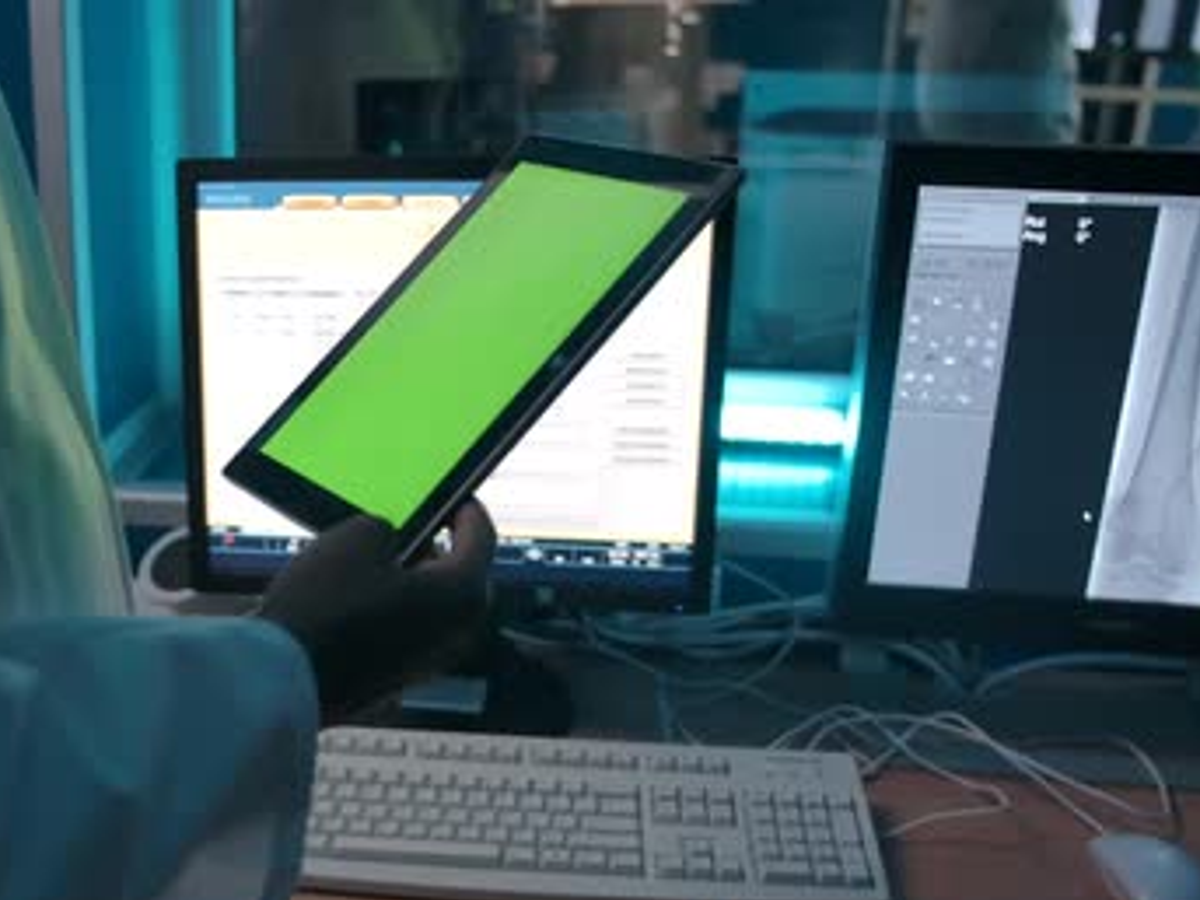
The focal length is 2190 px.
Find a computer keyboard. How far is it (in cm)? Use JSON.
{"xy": [589, 821], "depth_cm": 134.9}
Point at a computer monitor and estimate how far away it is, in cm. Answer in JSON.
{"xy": [551, 488], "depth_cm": 153.1}
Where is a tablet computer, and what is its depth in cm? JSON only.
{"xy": [477, 334], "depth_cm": 111.0}
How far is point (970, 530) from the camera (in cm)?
148.6
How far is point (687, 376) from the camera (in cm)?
148.7
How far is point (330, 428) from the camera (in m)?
1.137
